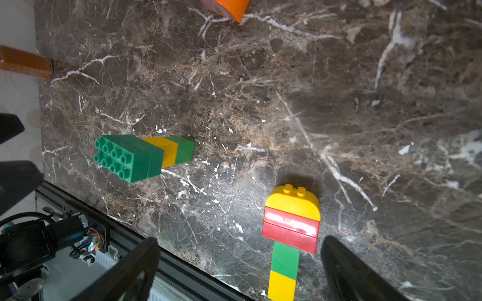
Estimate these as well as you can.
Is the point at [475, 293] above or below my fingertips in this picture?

Below

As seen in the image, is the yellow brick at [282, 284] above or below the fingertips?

Below

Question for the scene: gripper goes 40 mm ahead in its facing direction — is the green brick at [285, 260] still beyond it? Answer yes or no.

Yes

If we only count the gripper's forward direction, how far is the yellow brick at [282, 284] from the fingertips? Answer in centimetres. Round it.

About 6 cm

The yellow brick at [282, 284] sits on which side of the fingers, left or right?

Right

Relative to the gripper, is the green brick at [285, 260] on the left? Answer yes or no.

No

